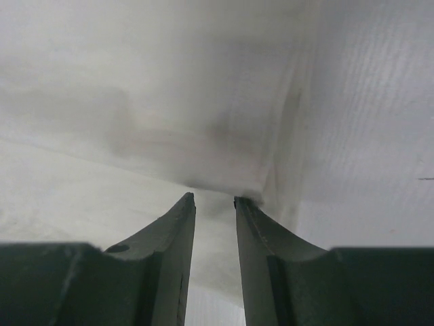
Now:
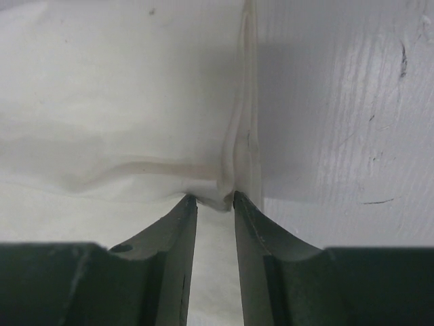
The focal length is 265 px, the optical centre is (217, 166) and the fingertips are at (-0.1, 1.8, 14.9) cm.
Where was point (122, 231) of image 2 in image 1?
[139, 203]
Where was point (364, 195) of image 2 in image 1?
[423, 169]
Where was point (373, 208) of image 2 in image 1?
[431, 184]
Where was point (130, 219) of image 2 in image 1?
[149, 189]
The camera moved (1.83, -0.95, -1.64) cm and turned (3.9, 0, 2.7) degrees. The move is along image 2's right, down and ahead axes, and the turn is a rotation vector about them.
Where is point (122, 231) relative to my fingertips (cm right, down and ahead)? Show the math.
Same point in image 1: (139, 203)
Lens distortion: small
Without the rotation = (139, 203) rotated by (-3.9, 0, -2.7) degrees = (140, 225)
Parallax in x = 140 − 122 = 18 px
Pixels from centre = 140 − 217 = -77 px
Depth = (focal length × move right − pixels from centre × move ahead) / parallax = (265 × 1.83 − (-77) × (-1.64)) / 18 = (484.95 − 126.28) / 18 = 358.67 / 18 = 19.9 cm
Right of the camera = (x − centre x) × depth / focal length = (122 − 217) × 19.9 / 265 = -7.1 cm
Down from the camera = (y − centre y) × depth / focal length = (231 − 166) × 19.9 / 265 = 4.9 cm
Offset = (right, down, depth) − fingertips = (-7.1, 4.9, 19.9) − (-0.1, 1.8, 14.9) = (-7.0, 3.1, 5.0) cm
Between the fingers? no
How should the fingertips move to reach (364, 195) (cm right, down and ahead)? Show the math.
Same point in image 1: (423, 169)
Lens distortion: small
Without the rotation = (423, 169) rotated by (-3.9, 0, -2.7) degrees = (424, 177)
Parallax in x = 424 − 364 = 60 px
Pixels from centre = 424 − 217 = 207 px
Depth = (focal length × move right − pixels from centre × move ahead) / parallax = (265 × 1.83 − 207 × (-1.64)) / 60 = (484.95 − (-339.48)) / 60 = 824.43 / 60 = 13.7 cm
Right of the camera = (x − centre x) × depth / focal length = (364 − 217) × 13.7 / 265 = 7.6 cm
Down from the camera = (y − centre y) × depth / focal length = (195 − 166) × 13.7 / 265 = 1.5 cm
Offset = (right, down, depth) − fingertips = (7.6, 1.5, 13.7) − (-0.1, 1.8, 14.9) = (7.7, -0.3, -1.2) cm
Between the fingers? no
